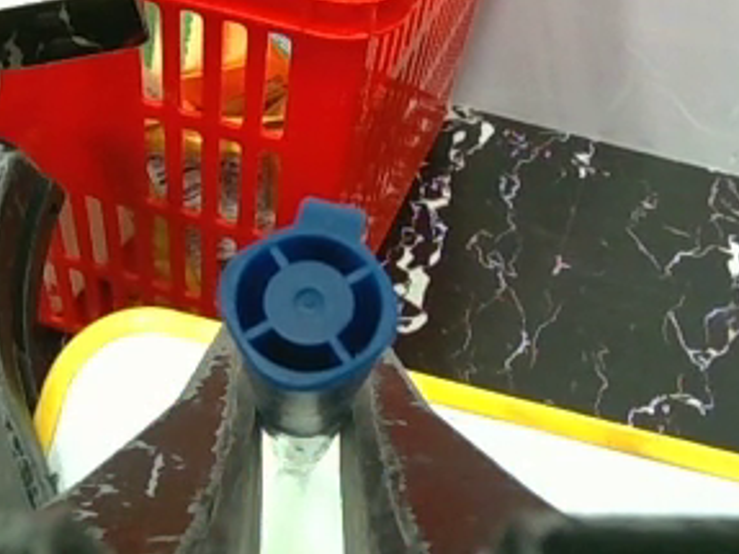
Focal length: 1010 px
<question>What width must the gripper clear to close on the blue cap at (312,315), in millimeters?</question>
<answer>about 15 millimeters</answer>
